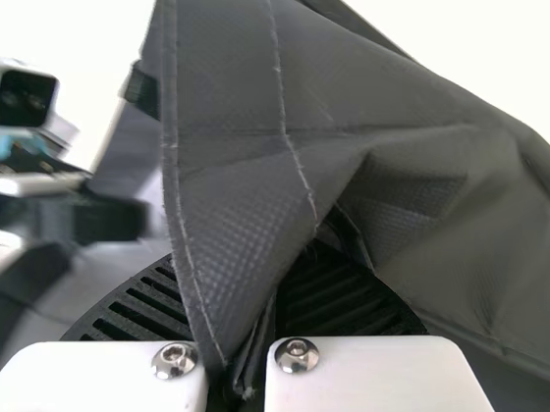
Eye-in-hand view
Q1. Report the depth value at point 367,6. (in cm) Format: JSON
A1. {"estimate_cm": 51.6}

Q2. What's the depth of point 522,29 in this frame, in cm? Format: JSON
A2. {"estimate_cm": 42.9}

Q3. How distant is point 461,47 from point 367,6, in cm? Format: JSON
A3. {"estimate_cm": 13.4}

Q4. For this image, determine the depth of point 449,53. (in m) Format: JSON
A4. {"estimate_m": 0.512}

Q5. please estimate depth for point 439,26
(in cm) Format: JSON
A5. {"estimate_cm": 48.5}

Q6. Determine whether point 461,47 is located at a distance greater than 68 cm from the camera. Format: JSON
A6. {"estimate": false}

